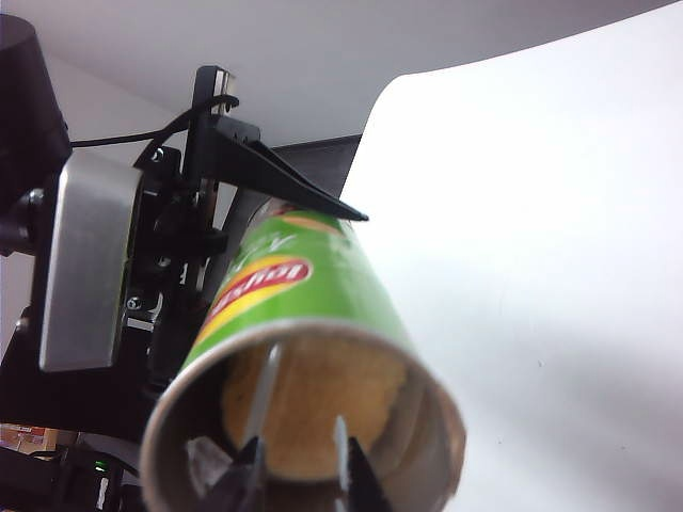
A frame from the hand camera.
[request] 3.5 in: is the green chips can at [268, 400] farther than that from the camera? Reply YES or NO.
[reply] YES.
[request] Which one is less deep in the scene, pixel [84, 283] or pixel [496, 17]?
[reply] Pixel [84, 283].
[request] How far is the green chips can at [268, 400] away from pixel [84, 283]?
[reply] 3.3 in.
